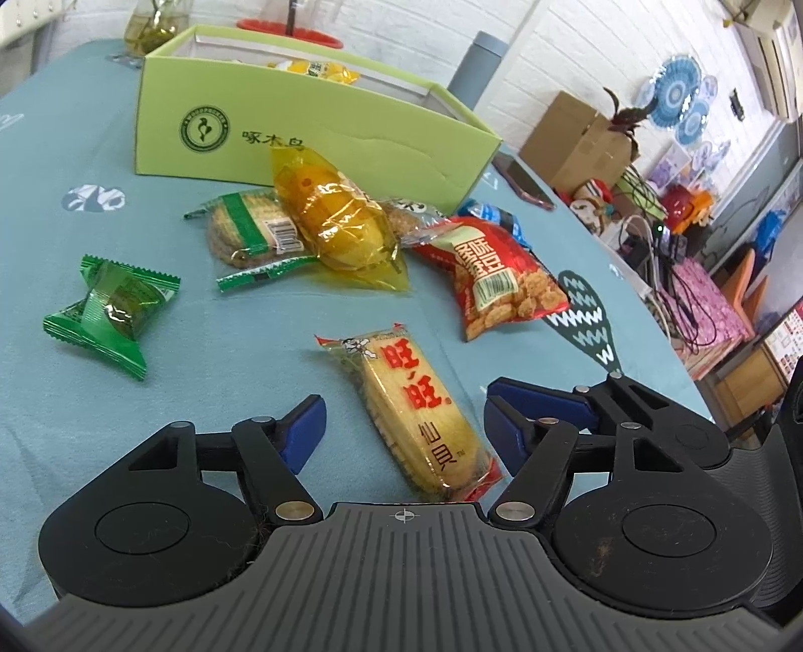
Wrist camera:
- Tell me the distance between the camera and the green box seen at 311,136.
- About 9.3 in.
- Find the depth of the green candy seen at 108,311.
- I'd say 4.5 in.
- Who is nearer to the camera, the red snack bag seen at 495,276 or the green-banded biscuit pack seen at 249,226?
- The green-banded biscuit pack is in front.
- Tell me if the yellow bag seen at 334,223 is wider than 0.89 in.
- yes
